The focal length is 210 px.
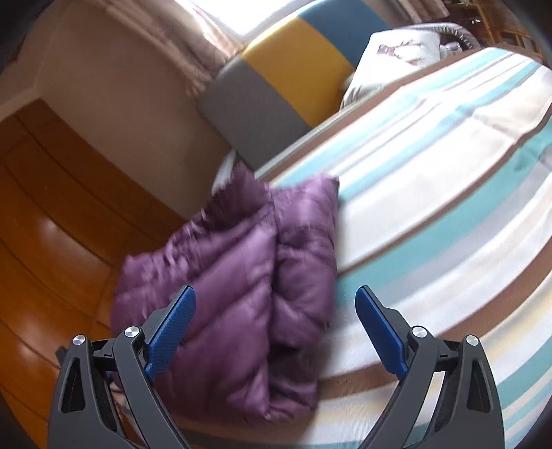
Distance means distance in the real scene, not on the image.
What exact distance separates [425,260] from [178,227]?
1.82 m

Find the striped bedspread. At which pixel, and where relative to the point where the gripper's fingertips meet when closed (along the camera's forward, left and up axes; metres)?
(431,207), offset (0.011, -0.127, 0.055)

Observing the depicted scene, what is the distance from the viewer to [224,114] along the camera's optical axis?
3.100ft

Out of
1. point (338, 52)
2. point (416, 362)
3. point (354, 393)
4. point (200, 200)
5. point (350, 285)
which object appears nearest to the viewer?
point (416, 362)

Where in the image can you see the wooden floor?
(52, 225)

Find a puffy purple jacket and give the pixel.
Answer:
(248, 276)

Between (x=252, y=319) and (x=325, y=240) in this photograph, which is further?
(x=325, y=240)

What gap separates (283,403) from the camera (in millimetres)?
109

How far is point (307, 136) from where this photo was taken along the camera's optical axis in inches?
14.80

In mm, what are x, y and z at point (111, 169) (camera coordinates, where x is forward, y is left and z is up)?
(1303, 1366, 504)

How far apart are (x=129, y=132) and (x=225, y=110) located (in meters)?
0.90

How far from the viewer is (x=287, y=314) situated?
131 millimetres

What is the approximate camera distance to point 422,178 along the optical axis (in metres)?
0.16

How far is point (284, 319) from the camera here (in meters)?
0.13

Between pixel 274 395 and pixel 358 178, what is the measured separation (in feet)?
0.74

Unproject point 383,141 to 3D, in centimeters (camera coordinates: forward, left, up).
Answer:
(22.3, -13.2, 10.9)

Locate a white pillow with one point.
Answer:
(390, 59)

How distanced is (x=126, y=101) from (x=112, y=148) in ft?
1.43

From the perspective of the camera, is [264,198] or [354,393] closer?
[354,393]

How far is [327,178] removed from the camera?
8.33 inches

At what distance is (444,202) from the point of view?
133mm
